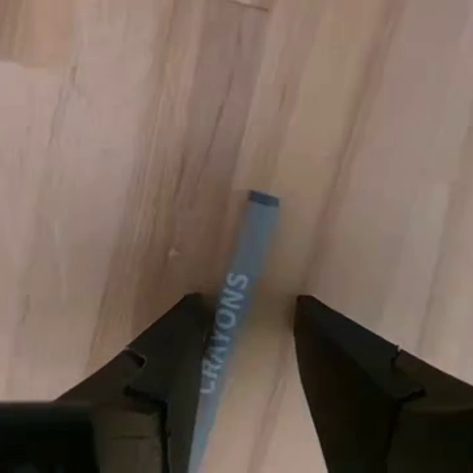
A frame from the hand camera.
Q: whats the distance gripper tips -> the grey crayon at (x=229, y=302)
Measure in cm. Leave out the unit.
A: 1.1
